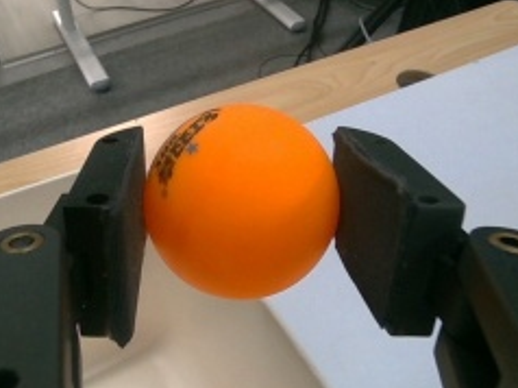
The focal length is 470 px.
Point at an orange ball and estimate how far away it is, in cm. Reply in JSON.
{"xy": [242, 195], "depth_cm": 9.8}
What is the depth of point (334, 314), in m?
0.310
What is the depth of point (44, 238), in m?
0.077
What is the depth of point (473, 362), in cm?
7.7
